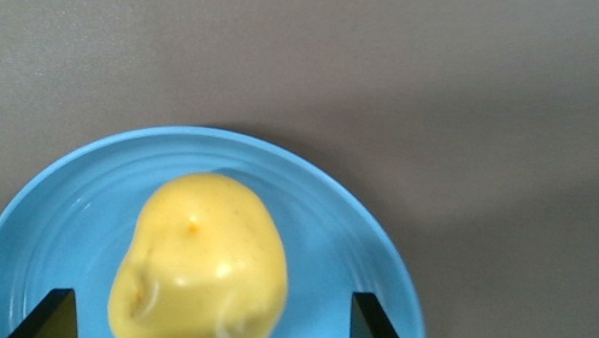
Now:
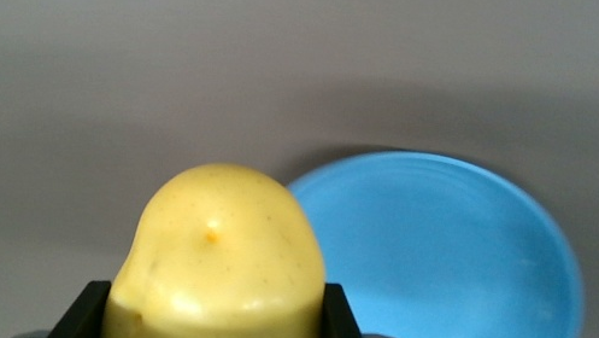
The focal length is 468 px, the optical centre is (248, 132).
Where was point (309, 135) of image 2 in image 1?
[24, 169]
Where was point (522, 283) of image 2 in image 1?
[345, 275]
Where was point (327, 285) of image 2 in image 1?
on the gripper
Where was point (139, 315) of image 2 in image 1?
moved
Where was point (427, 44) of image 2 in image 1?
[113, 8]
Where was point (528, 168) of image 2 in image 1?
[296, 120]
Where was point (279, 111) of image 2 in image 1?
out of view
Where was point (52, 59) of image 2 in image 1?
out of view
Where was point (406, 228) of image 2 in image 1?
hidden
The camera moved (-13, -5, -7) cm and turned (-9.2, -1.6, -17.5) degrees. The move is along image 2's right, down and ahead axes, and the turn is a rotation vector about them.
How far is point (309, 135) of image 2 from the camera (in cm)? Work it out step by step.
In image 1: (24, 169)
Lens distortion: small
Corrected for the turn = (24, 169) rotated by (9.2, 1.6, 17.5) degrees = (48, 28)
Shift in x = 48 - 309 = -261 px
Pixels from centre = 48 - 248 = -200 px
Depth = (focal length * move right - pixels from centre * move ahead) / shift = (468 * (-13) - (-200) * (-7)) / (-261) = (-6084 - 1400) / (-261) = -7484 / (-261) = 28.7 cm
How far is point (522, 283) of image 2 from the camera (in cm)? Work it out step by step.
In image 1: (345, 275)
Lens distortion: small
Corrected for the turn = (345, 275) rotated by (9.2, 1.6, 17.5) degrees = (320, 221)
Shift in x = 320 - 522 = -202 px
Pixels from centre = 320 - 248 = 72 px
Depth = (focal length * move right - pixels from centre * move ahead) / shift = (468 * (-13) - 72 * (-7)) / (-202) = (-6084 - (-504)) / (-202) = -5580 / (-202) = 27.6 cm
